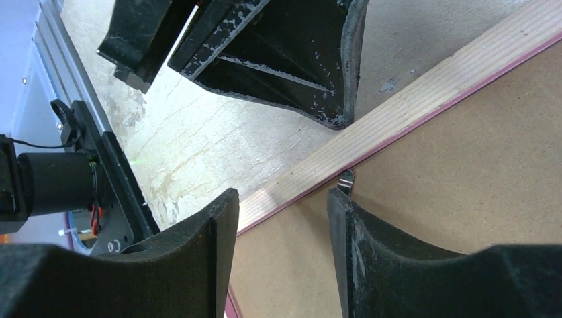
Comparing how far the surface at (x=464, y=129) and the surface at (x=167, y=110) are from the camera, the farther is the surface at (x=167, y=110).
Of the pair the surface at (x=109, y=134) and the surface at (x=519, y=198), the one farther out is the surface at (x=109, y=134).
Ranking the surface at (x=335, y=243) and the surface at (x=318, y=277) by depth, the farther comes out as the surface at (x=318, y=277).
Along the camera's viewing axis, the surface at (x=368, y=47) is 0.15m out.
